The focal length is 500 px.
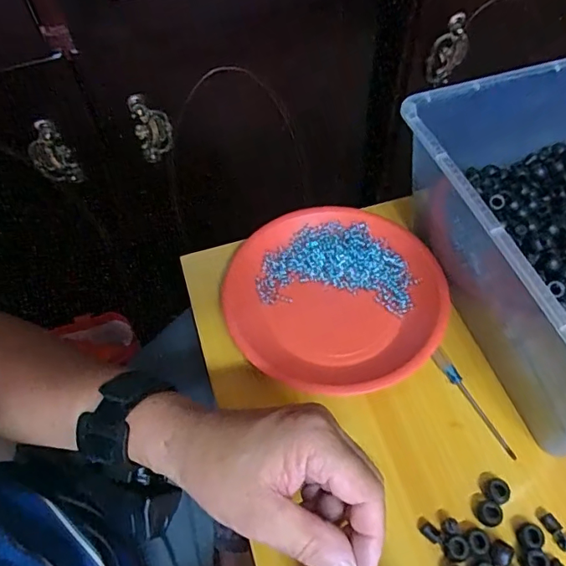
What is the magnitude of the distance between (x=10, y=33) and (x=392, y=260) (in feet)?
1.33

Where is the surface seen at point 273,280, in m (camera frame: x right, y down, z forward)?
(-0.009, -0.002, 0.484)

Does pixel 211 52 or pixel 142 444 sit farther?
pixel 211 52

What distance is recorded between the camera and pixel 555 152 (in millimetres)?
495

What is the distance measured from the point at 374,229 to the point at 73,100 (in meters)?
0.34

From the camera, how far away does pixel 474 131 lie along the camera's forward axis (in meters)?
0.46

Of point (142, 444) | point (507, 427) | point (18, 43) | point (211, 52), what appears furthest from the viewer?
point (211, 52)

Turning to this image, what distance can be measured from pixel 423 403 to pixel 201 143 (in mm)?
408

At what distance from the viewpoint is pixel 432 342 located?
419 mm

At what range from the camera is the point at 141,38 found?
50.6 cm

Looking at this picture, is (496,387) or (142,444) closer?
(142,444)

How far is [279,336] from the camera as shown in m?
0.46

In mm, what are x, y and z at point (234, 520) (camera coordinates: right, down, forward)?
(-26, 127, 267)

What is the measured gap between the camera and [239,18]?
520mm

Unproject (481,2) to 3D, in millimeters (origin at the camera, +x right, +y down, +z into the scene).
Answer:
(212, -300, 537)

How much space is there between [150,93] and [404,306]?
14.14 inches

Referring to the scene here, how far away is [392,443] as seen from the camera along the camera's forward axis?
15.41 inches

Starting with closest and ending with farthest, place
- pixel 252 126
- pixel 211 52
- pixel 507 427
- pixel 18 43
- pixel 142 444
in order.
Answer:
pixel 142 444, pixel 507 427, pixel 18 43, pixel 211 52, pixel 252 126

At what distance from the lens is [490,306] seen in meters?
0.43

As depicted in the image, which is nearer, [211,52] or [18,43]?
[18,43]

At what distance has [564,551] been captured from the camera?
1.143ft

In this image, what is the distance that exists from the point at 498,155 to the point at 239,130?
318 mm

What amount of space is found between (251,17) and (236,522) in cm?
47.8
